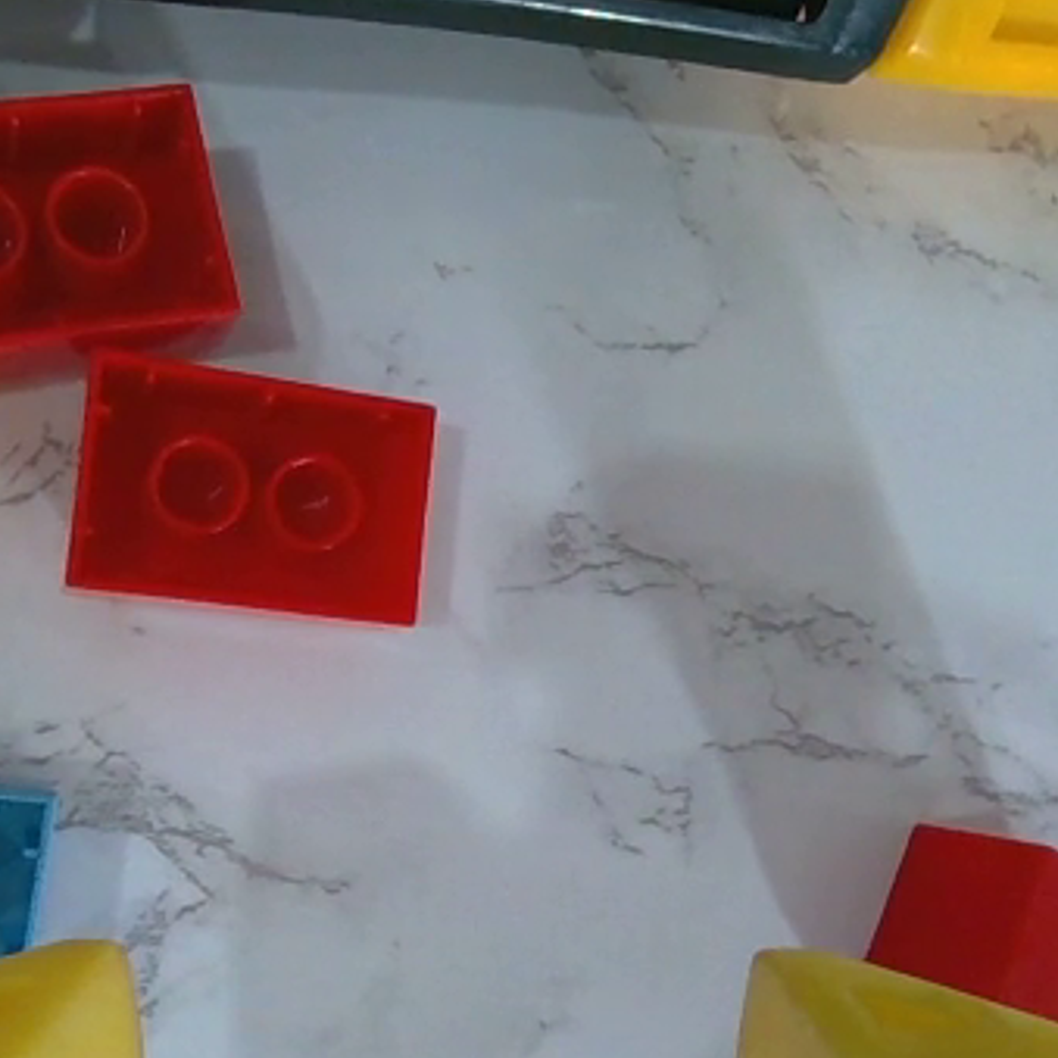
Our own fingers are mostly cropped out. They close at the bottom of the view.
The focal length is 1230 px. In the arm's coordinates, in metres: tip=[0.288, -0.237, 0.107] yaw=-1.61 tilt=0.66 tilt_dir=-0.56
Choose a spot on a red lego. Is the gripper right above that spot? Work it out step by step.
Red lego: at (1018, 928)
Where the gripper would land: (217, 850)
Offset right in the picture: about 0.124 m
Offset up in the picture: about -0.013 m
Picture right, in the arm's axes = (cos(yaw), sin(yaw)) = (cos(-1.61), sin(-1.61)) = (-0.039, -0.999)
Picture up, in the arm's axes = (-sin(yaw), cos(yaw)) = (0.999, -0.039)
Move = offset right * picture right + offset up * picture up = 0.124 * (-0.039, -0.999) + (-0.013) * (0.999, -0.039) = (-0.018, -0.123) m
Goal = tip + move = (0.288, -0.237) + (-0.018, -0.123) = (0.270, -0.360) m
Distance to move = sqrt((-0.018)^2 + (-0.123)^2) = 0.124 m
Lined up (within 0.02 m)? 0.124 >= 0.02, so no
